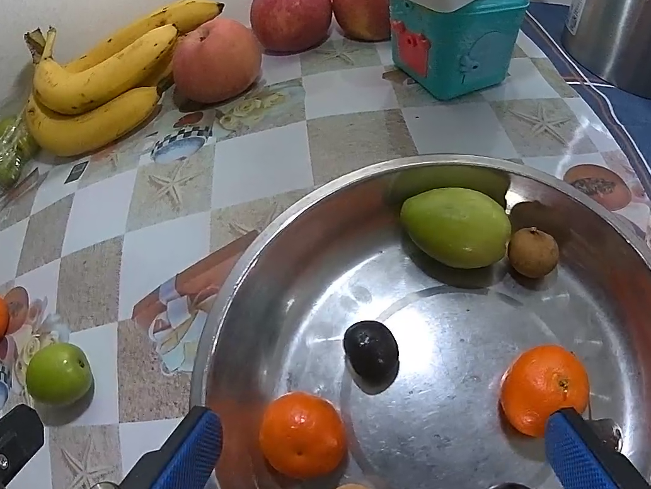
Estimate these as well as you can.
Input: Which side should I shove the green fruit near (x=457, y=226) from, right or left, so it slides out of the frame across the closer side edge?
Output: Left
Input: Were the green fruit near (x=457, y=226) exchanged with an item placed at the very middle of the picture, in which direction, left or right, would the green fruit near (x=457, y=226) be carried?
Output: Left
